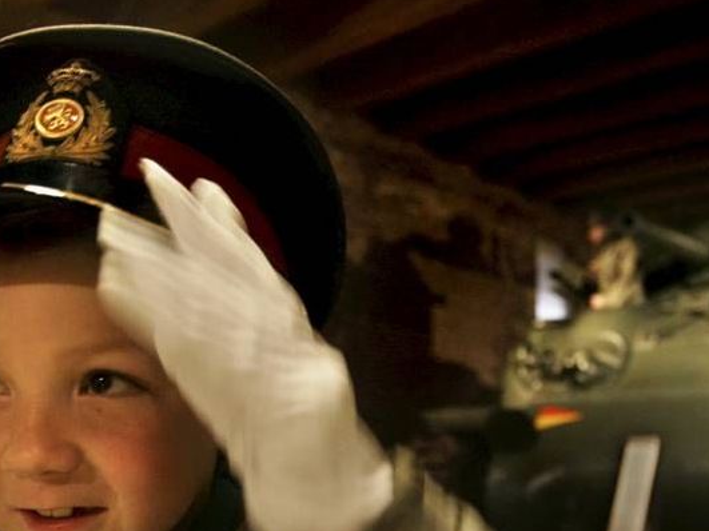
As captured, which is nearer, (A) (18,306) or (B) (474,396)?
(A) (18,306)

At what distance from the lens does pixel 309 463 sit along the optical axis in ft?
2.37

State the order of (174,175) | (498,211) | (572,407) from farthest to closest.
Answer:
(498,211), (572,407), (174,175)

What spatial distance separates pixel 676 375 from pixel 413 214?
2.01 m

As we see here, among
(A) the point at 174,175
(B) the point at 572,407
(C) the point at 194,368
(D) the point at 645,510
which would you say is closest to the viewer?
(C) the point at 194,368

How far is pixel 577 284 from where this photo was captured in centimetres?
610

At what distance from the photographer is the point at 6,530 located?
0.89m

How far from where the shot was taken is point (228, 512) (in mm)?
991

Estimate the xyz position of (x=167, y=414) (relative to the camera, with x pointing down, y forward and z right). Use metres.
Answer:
(0.13, 0.87, -0.17)

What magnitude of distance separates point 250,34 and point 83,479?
388 centimetres

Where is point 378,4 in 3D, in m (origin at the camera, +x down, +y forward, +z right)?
(-1.13, 4.23, 0.11)

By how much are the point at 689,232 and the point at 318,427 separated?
5658 mm

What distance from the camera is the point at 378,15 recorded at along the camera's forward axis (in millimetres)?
4304

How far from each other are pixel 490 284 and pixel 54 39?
590cm

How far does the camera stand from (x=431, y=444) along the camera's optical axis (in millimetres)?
5432

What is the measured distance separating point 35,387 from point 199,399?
0.60 feet

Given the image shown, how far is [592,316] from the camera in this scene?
5220mm

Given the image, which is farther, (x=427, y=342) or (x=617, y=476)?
(x=427, y=342)

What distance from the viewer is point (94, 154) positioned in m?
0.92

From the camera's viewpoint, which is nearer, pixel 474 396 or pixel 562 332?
pixel 562 332

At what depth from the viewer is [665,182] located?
7.27 meters

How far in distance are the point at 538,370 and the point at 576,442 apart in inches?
27.7

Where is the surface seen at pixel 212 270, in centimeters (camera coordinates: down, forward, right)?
(0, 79, -12)
